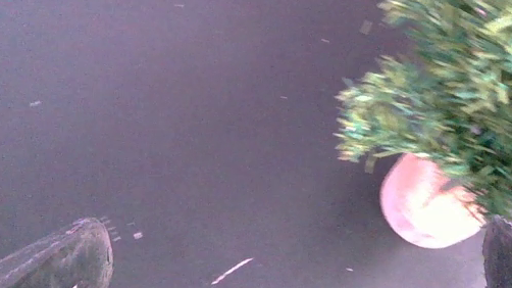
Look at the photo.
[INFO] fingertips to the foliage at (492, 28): 0.117 m
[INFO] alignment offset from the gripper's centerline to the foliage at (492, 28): right by 0.076 m, then up by 0.030 m
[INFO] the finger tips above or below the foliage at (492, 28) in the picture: below
